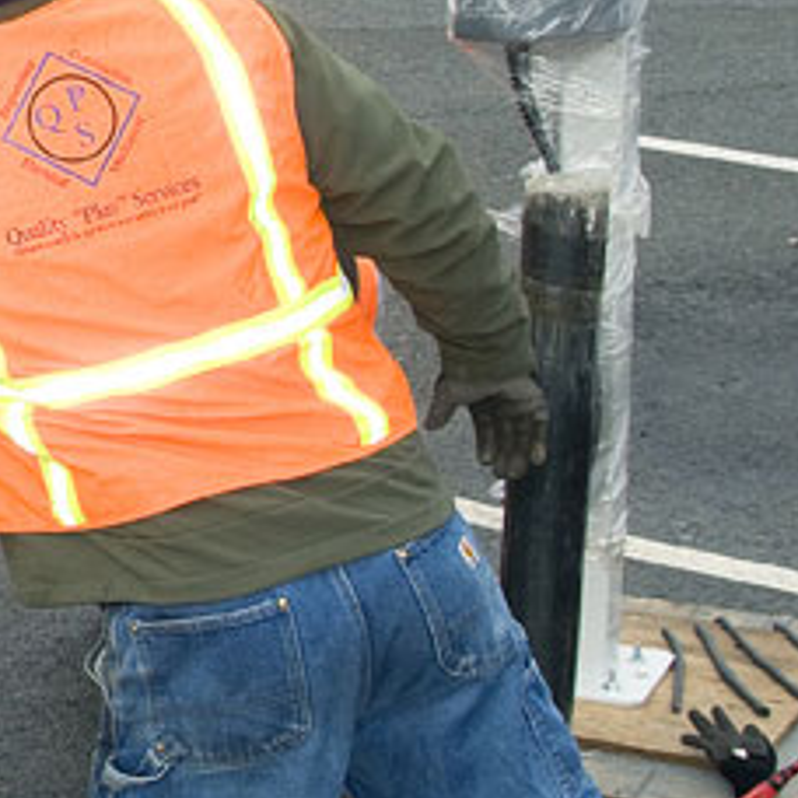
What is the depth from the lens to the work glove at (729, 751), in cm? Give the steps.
Opposite edges: (693, 710), (765, 782)
Real size parallel to the image plane ≈ 16.9 cm
Size in the image = √((765 - 693)² + (782 - 710)²) = 102 px
Focal length ≈ 3060 px
Depth = focal length · real size / size in the image = 3060 · 16.9 / 102 = 507.0 cm
